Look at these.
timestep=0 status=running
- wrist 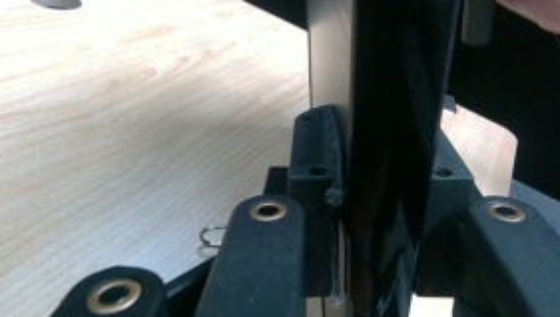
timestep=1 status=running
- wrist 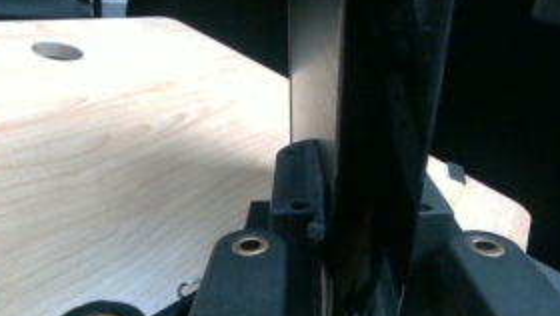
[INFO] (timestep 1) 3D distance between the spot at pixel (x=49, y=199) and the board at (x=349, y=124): 28.7 cm
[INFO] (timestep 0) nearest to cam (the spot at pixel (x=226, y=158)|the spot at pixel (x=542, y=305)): the spot at pixel (x=542, y=305)
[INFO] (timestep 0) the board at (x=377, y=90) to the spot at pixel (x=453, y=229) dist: 3.5 cm
